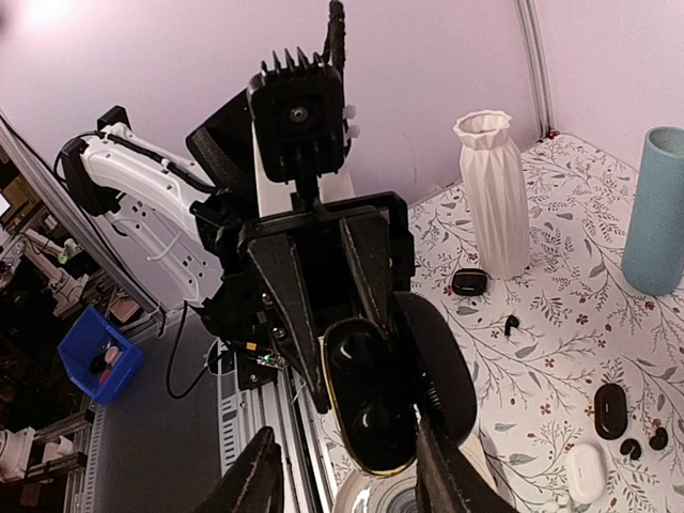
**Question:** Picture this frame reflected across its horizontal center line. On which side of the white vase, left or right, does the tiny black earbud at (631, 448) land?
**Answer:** right

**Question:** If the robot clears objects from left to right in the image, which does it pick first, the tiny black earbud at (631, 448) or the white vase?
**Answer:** the white vase

